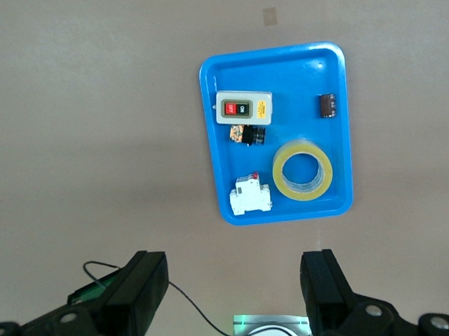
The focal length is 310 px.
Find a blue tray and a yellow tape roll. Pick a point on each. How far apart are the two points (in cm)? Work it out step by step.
Blue tray: pixel (301, 72), depth ~ 57.1 cm
Yellow tape roll: pixel (309, 191), depth ~ 57.7 cm
Difference across the image ~ 22.5 cm
Depth difference = 57.7 - 57.1 = 0.6 cm
Straight-line distance = sqrt(difference across the image**2 + depth difference**2) = sqrt(22.5**2 + 0.6**2) = 22.5 cm
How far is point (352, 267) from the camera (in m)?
0.662
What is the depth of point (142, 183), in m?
0.630
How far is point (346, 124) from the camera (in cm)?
56.6
